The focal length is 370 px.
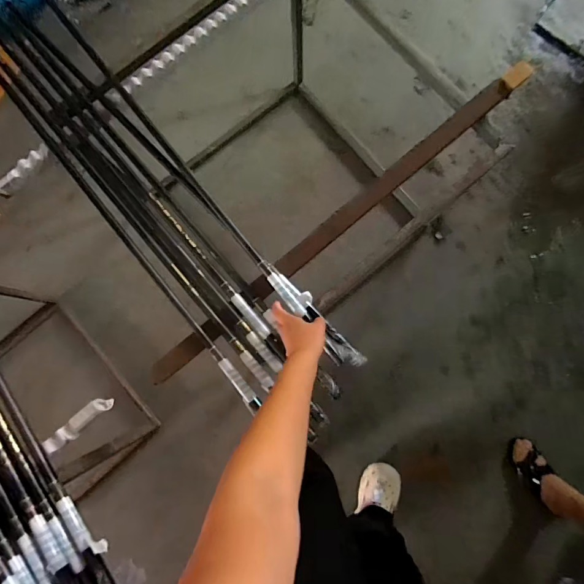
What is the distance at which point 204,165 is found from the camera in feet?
4.09

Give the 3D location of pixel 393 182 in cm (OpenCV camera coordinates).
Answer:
(19.4, -21.0, 70.3)

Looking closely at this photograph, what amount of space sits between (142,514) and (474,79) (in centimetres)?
167.3

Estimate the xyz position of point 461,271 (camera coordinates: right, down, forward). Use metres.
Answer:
(0.540, -0.065, 1.169)

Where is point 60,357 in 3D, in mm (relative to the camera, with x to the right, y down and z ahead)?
(-721, 205, 1143)

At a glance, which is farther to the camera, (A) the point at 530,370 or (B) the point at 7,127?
(B) the point at 7,127

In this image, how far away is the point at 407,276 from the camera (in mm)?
1214

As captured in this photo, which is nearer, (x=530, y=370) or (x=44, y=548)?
(x=44, y=548)

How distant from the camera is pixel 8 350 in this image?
1100mm

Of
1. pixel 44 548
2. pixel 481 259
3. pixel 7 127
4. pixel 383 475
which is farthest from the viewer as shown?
pixel 7 127

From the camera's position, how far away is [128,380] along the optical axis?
1155mm

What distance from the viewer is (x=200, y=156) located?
48.61 inches

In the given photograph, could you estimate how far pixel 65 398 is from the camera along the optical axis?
1.11m

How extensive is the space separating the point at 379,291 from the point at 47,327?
1.08m

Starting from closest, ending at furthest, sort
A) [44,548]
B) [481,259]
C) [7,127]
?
[44,548] → [481,259] → [7,127]

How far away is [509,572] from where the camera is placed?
0.99 metres

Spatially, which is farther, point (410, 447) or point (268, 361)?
point (410, 447)

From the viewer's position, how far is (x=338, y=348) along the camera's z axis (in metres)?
0.65

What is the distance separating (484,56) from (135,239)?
135.6 cm

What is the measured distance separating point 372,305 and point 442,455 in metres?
0.51

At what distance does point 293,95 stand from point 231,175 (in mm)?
337

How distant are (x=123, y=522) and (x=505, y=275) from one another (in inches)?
52.54

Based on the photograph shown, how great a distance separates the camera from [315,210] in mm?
1262
